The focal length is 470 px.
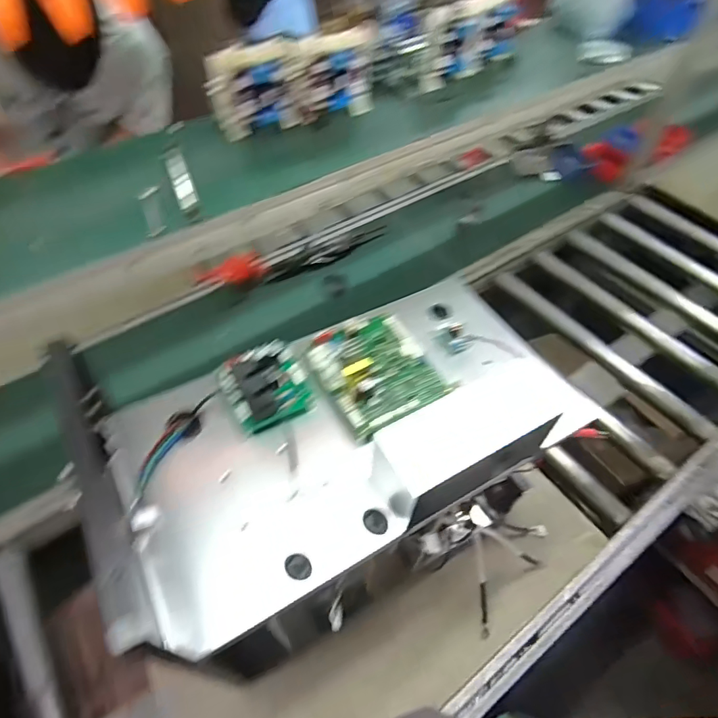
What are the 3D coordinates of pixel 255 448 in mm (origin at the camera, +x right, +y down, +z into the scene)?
(-118, 102, 541)

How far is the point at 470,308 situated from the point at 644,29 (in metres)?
0.944

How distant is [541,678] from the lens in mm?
1555

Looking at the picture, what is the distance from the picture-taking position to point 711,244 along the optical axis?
4.634ft

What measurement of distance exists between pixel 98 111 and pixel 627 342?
4.809 feet

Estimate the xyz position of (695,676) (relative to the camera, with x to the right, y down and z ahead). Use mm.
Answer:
(926, 873, 1303)

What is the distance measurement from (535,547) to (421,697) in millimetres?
299

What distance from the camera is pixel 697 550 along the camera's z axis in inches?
44.98

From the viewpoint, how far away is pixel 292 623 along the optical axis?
680 mm

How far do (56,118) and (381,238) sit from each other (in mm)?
852

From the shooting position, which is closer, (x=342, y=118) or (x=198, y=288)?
(x=342, y=118)

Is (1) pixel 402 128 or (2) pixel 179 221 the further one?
(1) pixel 402 128

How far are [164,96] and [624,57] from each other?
111.5 cm

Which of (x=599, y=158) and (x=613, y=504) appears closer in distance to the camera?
(x=613, y=504)

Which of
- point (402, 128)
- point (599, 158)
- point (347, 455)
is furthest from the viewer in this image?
point (599, 158)

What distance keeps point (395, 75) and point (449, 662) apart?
104.2 cm

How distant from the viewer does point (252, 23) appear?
184.5 centimetres

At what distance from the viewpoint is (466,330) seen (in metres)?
0.661

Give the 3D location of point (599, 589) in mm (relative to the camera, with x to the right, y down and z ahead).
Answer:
(388, 371, 765)

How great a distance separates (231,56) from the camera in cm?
76.3

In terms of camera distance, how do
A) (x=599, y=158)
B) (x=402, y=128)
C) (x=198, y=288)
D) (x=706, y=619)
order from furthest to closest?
(x=599, y=158) > (x=706, y=619) > (x=198, y=288) > (x=402, y=128)

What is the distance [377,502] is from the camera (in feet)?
1.644

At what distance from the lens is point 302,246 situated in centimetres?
126.2
